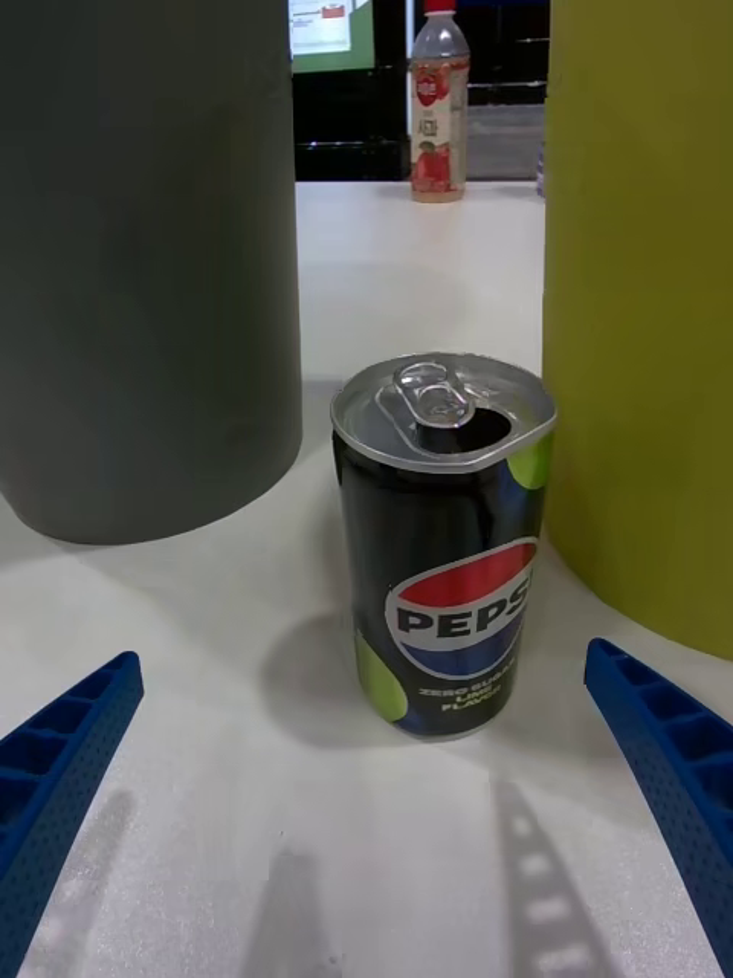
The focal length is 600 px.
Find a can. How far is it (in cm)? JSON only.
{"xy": [443, 550], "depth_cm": 13.5}
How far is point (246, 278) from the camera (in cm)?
23.4
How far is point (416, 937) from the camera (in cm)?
14.2
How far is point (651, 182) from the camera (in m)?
0.137
